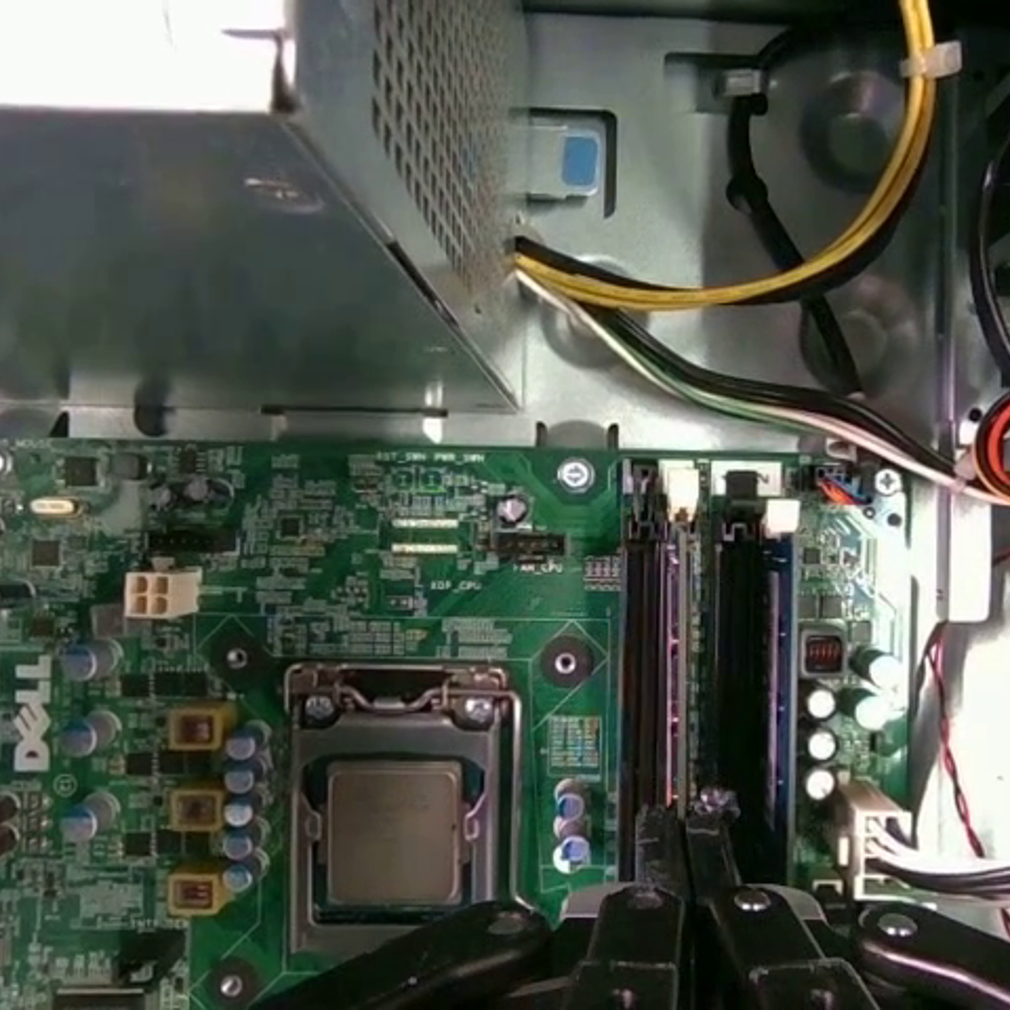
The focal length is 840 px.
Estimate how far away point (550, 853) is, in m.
0.19
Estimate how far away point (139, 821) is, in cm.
19.0
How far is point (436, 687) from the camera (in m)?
0.19
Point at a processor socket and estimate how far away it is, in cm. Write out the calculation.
Pixel: (392, 809)
Edges: (393, 760), (393, 907)
Apparent size = 907 − 760 = 147 px
Real size ≈ 3.3 cm
Distance = focal length × real size ÷ apparent size = 840 × 3.3 ÷ 147 = 18.9 cm
